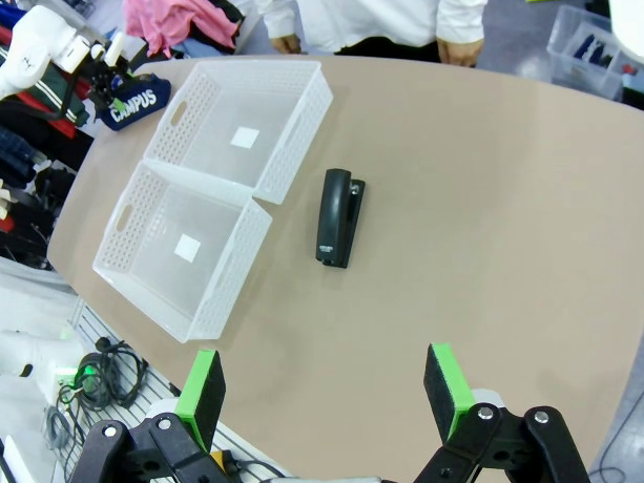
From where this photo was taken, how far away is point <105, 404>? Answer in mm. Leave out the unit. 749
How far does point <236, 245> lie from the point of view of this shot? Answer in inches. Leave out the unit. 19.2
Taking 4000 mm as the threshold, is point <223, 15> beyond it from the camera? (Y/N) N
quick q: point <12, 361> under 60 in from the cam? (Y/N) Y
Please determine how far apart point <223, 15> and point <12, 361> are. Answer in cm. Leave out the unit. 210.0
